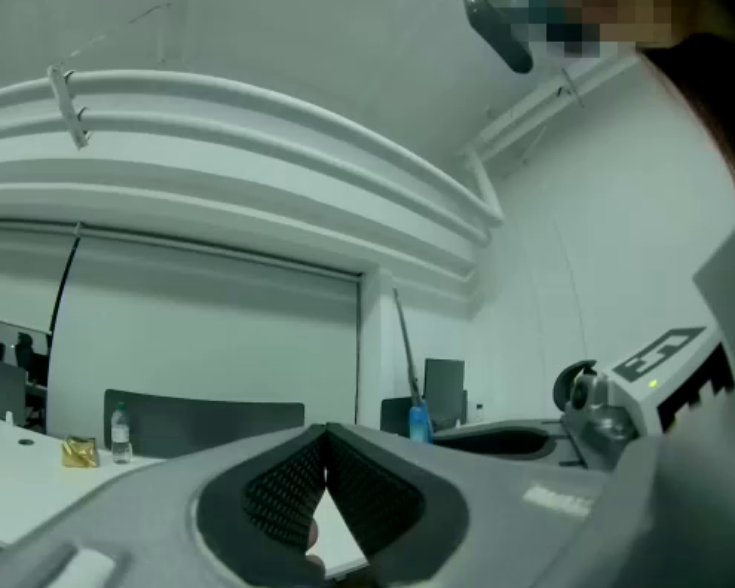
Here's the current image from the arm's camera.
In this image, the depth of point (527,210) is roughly 1.82 m.
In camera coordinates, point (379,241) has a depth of 1.56 m.
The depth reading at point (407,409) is 1.20 m.
